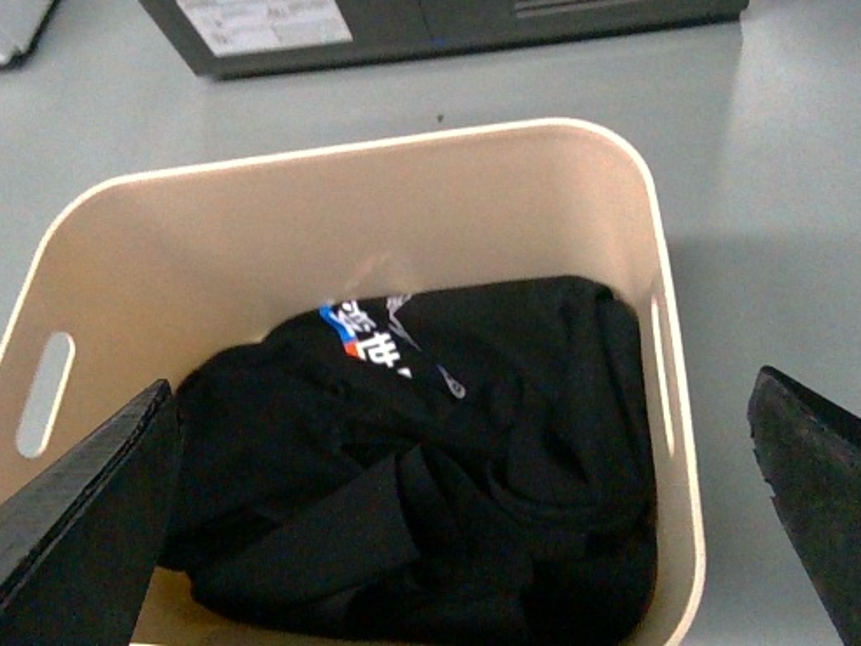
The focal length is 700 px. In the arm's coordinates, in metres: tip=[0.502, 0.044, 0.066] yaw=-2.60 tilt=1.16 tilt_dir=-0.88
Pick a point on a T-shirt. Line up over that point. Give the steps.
T-shirt: pixel (442, 456)
Spot straight below the gripper: (610, 641)
Gap right in the picture ≈ -0.083 m
Gap up in the picture ≈ 0.100 m
Picture right, in the arm's axes = (cos(yaw), sin(yaw)) = (cos(-2.60), sin(-2.60)) = (-0.857, -0.516)
Picture up, in the arm's axes = (-sin(yaw), cos(yaw)) = (0.516, -0.857)
Move = gap right · picture right + gap up · picture up = -0.083 · (-0.857, -0.516) + 0.100 · (0.516, -0.857) = (0.123, -0.043) m
Goal = tip + move = (0.502, 0.044) + (0.123, -0.043) = (0.625, 0.001) m
Distance to move = √(0.123² + (-0.043)²) = 0.130 m
Lined up to begin with (within 0.02 m)? 0.130 ≥ 0.02, so no
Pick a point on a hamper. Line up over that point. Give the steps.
Hamper: pixel (460, 393)
Spot straight below the gripper: (610, 641)
Gap right in the picture ≈ -0.073 m
Gap up in the picture ≈ 0.145 m
Picture right, in the arm's axes = (cos(yaw), sin(yaw)) = (cos(-2.60), sin(-2.60)) = (-0.857, -0.516)
Picture up, in the arm's axes = (-sin(yaw), cos(yaw)) = (0.516, -0.857)
Move = gap right · picture right + gap up · picture up = -0.073 · (-0.857, -0.516) + 0.145 · (0.516, -0.857) = (0.137, -0.087) m
Goal = tip + move = (0.502, 0.044) + (0.137, -0.087) = (0.639, -0.043) m
Distance to move = √(0.137² + (-0.087)²) = 0.162 m
Lined up to begin with (within 0.02 m)? 0.162 ≥ 0.02, so no
